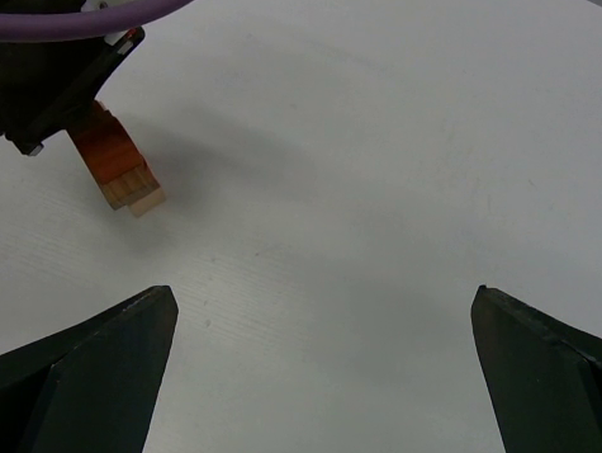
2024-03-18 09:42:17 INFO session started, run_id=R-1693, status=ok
Input: How much distance lies between pixel 145,405 and the point at 124,177, point to point in inches? Don't use digits.
Output: eight inches
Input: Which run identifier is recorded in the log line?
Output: The recorded run identifier is R-1693.
Input: whats closer to the camera the point at 124,177 or pixel 309,212
Output: the point at 124,177
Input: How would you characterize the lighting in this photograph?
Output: The lighting is rather dim, with soft shadows falling across the pale surface.
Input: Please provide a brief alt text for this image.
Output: Robot gripper above a pale surface
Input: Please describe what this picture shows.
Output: Two dark gripper fingers extend into view above a mostly empty pale grey surface, while a black device with an orange-brown part and a purple cable appear at the upper left.
